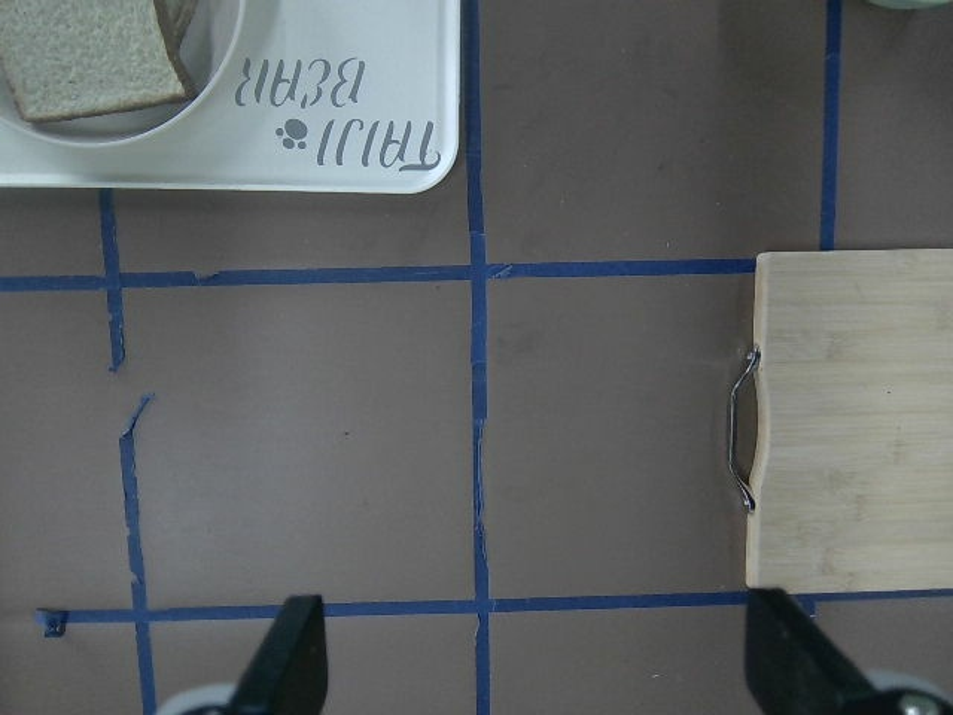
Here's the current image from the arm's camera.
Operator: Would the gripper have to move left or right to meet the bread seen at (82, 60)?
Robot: It's left for the bread seen at (82, 60).
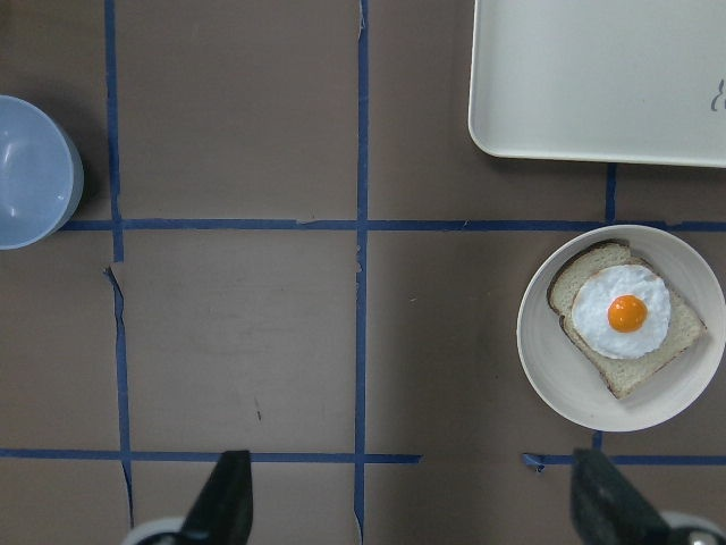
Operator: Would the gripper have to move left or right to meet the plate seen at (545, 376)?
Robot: It's right for the plate seen at (545, 376).
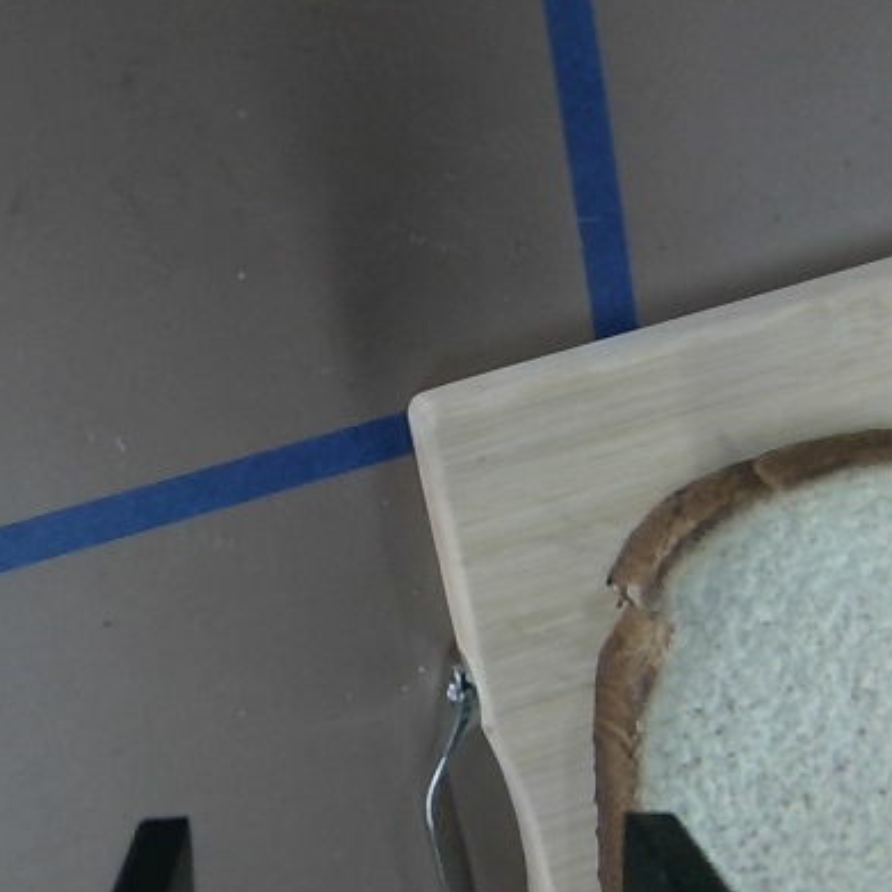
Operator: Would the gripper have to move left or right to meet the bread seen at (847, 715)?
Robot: It's right for the bread seen at (847, 715).
